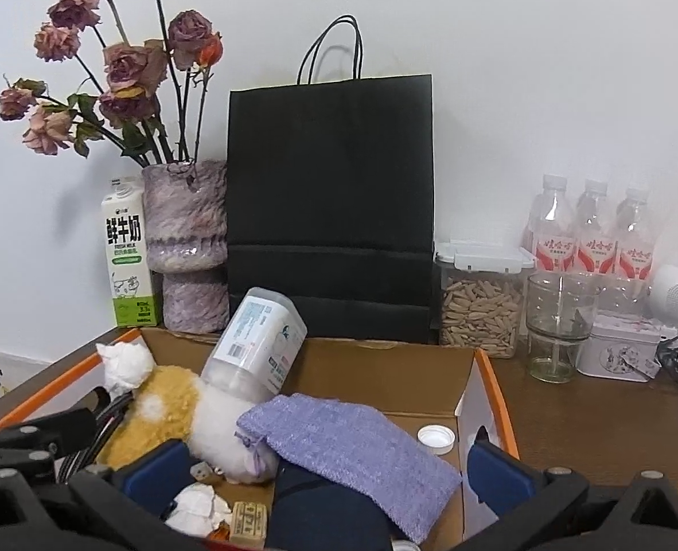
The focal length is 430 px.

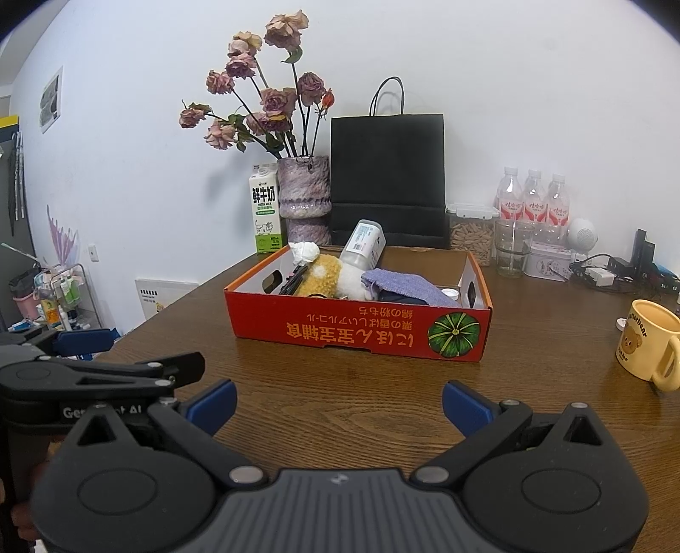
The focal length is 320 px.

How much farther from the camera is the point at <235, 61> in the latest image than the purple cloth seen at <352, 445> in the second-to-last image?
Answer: 0.202 m
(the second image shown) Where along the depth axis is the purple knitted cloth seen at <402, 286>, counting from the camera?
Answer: approx. 0.430 m
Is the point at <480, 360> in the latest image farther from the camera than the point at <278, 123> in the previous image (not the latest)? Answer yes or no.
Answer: no
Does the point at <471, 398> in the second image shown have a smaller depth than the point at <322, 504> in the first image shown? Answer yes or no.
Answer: yes
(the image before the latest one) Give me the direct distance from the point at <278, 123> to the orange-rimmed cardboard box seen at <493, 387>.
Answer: approx. 0.381 m
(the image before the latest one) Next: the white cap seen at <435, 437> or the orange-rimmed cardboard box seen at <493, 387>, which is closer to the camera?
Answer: the orange-rimmed cardboard box
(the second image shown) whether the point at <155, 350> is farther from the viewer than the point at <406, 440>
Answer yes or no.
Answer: yes
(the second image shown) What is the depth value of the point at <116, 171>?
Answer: approx. 0.998 m
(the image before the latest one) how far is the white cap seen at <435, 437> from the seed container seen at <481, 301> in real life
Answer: approx. 0.205 m
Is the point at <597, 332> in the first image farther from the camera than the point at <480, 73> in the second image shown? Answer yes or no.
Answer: no
